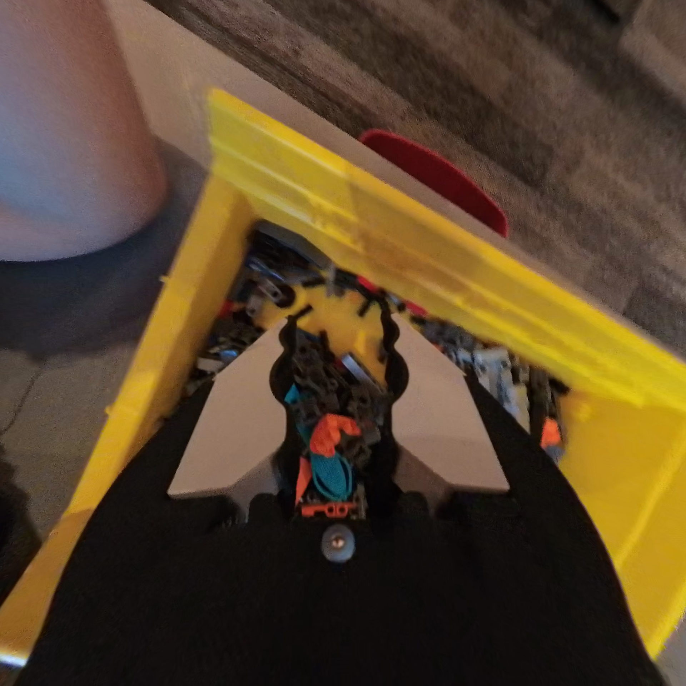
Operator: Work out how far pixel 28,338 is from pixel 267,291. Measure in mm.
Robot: About 157 mm.
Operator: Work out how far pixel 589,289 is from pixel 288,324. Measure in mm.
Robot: About 1263 mm.
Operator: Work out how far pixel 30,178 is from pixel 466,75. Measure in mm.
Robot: About 1161 mm.
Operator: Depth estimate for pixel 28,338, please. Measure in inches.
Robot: About 7.3 in.
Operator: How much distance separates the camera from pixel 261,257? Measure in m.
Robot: About 0.186 m.
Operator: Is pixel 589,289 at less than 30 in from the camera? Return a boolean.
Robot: False
